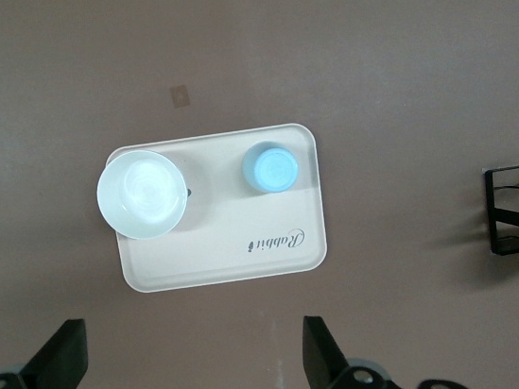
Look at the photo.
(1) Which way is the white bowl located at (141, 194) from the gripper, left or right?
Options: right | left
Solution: left
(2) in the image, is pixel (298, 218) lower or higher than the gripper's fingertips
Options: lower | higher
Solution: higher
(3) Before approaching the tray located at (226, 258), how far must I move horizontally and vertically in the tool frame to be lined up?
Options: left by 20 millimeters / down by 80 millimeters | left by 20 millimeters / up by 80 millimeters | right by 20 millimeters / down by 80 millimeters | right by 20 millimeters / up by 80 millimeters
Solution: right by 20 millimeters / down by 80 millimeters
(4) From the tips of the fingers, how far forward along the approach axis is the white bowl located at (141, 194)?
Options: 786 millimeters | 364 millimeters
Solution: 364 millimeters
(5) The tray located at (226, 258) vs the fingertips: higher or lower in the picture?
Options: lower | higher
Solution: higher
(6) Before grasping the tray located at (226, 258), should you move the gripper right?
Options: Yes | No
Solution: Yes
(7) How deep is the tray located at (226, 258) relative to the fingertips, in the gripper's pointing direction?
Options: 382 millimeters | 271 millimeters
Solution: 382 millimeters
